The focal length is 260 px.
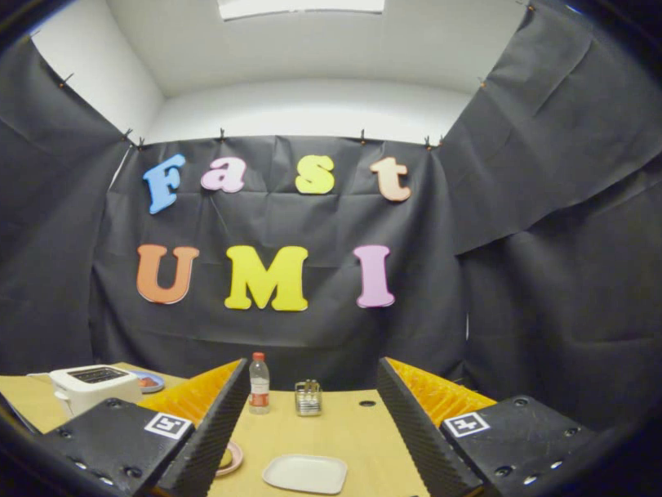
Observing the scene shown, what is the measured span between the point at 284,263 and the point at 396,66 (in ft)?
7.46

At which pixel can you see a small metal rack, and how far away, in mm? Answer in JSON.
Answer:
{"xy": [308, 397], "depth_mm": 648}

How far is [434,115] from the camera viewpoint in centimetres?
186.3

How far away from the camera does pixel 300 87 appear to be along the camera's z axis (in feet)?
6.32

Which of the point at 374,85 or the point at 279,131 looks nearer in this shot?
the point at 279,131

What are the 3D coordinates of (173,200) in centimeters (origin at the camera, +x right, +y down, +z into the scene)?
(-80.8, -28.0, 115.8)

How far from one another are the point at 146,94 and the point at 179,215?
1.80m

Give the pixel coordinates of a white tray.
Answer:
[305, 473]

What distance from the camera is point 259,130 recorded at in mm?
1387

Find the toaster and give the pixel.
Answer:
(92, 383)

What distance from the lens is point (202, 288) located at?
1054 mm

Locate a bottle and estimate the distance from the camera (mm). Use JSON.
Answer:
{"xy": [259, 383], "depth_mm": 628}

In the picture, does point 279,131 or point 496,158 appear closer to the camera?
point 496,158

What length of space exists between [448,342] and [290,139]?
142.4 cm

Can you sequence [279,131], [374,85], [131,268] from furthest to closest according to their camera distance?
[374,85] → [279,131] → [131,268]

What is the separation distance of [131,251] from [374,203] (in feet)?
4.06

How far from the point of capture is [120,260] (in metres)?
0.97

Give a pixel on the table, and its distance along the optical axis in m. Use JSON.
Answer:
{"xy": [355, 428], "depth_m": 0.528}

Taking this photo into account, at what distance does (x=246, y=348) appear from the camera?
987 millimetres

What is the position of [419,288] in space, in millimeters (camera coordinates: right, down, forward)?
(391, 201, 1111)

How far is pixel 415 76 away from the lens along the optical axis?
190.6 cm

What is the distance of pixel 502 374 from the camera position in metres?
0.69
